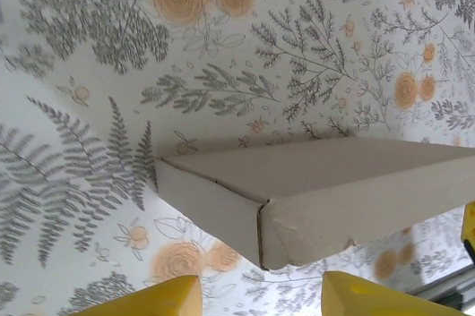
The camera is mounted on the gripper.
Along the approach vector, what's the offset from the TCP to the paper box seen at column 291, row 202?

The forward offset of the paper box from the gripper's fingertips along the approach axis is 4.5 centimetres.

If you want to line up with the paper box, is it a left or a right move?

To center on the paper box, the arm must translate right.

